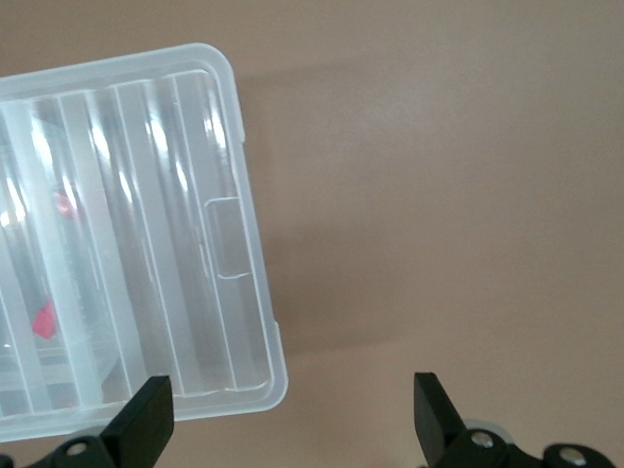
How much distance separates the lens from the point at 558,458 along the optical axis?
0.307 ft

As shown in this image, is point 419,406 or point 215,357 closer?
point 419,406

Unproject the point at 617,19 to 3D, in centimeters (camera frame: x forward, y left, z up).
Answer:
(53.3, -40.7, 28.6)

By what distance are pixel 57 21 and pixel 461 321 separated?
72.1cm

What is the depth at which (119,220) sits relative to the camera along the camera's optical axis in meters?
0.592

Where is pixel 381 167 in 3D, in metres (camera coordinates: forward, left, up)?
(0.584, -0.099, 0.095)

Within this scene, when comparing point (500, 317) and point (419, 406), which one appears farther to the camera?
point (500, 317)

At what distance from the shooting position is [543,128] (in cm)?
56.2

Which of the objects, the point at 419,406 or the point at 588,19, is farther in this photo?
the point at 588,19

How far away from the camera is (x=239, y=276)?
23.00 inches

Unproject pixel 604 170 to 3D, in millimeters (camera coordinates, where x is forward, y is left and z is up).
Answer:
(566, -414, 90)

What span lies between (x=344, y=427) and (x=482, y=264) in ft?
1.098

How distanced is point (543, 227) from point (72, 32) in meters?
0.724

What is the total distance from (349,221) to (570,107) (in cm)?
34.4

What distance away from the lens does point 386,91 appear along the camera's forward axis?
0.566 m

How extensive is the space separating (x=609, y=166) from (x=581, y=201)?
0.200 ft

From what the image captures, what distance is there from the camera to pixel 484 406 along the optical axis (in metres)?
0.636

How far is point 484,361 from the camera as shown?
62.3 centimetres

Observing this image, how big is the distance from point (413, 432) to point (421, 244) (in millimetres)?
303

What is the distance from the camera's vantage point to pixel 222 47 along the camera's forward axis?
1.866ft

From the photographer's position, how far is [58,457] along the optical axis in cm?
10.3
